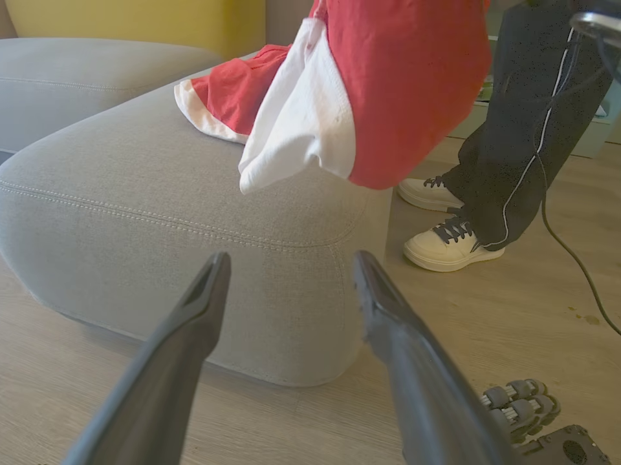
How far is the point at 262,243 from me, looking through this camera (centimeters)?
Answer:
approx. 33.4 cm
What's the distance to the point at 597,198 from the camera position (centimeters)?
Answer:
approx. 110.1 cm
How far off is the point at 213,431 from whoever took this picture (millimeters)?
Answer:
approx. 493 mm
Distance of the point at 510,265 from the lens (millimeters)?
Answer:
approx. 826 mm
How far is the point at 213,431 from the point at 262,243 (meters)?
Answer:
approx. 0.353 m
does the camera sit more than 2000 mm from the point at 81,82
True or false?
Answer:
false
